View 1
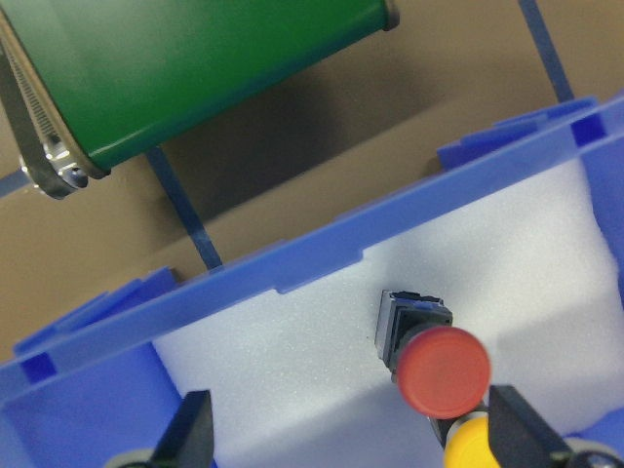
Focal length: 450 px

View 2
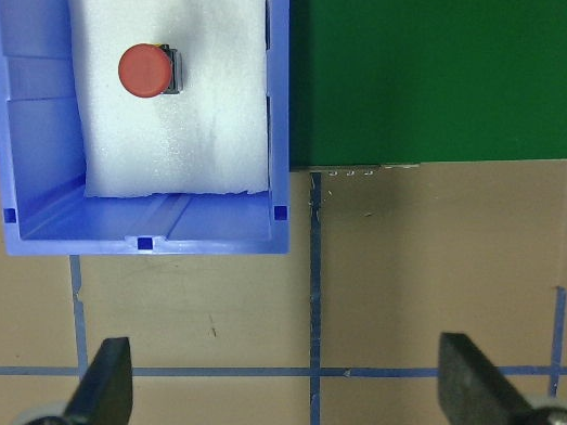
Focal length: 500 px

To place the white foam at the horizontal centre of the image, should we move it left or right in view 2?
right

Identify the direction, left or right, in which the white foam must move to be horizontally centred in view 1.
left

